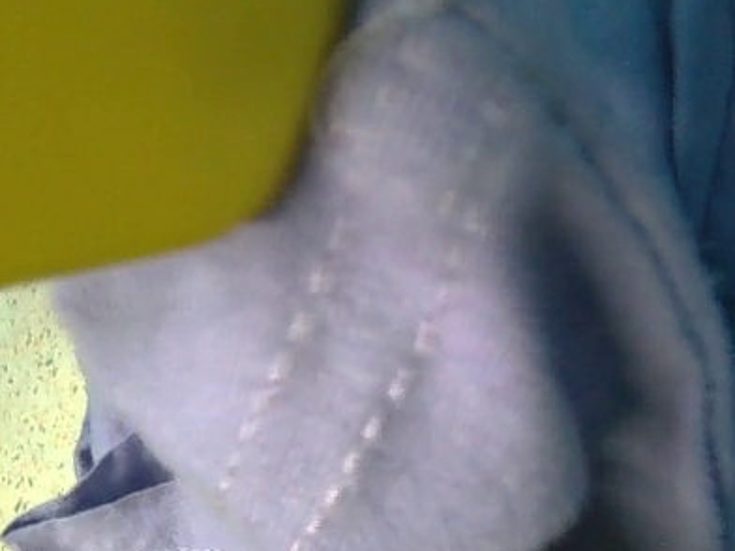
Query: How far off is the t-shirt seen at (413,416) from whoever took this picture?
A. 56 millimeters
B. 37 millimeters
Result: A
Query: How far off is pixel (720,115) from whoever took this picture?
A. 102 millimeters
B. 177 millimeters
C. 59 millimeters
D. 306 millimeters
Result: A
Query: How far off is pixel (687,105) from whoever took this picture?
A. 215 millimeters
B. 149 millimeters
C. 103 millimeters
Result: C
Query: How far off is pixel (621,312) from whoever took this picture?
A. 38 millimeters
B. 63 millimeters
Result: B
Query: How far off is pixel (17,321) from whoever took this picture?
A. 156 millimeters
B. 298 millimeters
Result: B
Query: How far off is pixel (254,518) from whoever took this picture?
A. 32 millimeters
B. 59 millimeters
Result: B
